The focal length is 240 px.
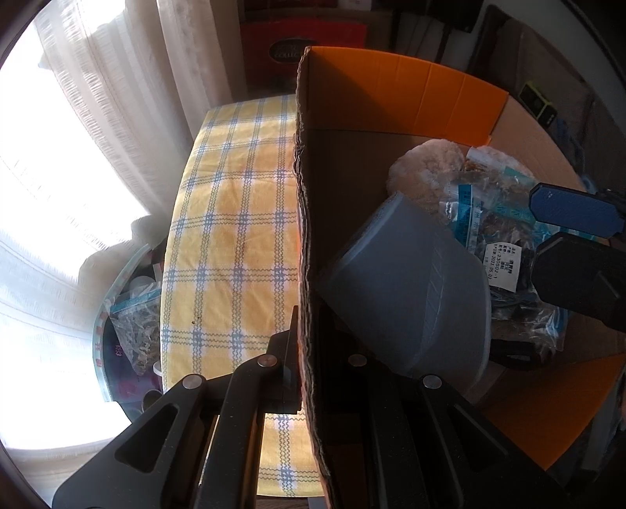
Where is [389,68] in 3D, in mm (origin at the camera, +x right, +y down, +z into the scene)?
(59, -161, 142)

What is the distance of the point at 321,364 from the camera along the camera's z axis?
7.9cm

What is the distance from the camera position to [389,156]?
204 millimetres

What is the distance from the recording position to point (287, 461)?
14.0 cm

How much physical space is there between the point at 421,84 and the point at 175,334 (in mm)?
304

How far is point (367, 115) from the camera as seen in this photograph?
7.42 inches

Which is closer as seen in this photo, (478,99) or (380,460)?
(380,460)

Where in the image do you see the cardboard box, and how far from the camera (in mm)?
[442, 82], 146 mm

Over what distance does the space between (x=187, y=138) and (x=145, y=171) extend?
0.299ft

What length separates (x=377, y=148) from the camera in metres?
0.206

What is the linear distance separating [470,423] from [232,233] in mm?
214

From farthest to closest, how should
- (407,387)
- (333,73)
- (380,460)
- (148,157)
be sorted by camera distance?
(148,157), (333,73), (407,387), (380,460)

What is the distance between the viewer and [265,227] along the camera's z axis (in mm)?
212

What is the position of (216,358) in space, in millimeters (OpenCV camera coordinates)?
(-79, 73, 169)

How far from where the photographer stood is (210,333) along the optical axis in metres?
0.177

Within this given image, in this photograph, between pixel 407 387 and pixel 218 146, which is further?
pixel 218 146

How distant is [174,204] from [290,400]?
46.2cm

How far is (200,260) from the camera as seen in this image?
19.9 cm
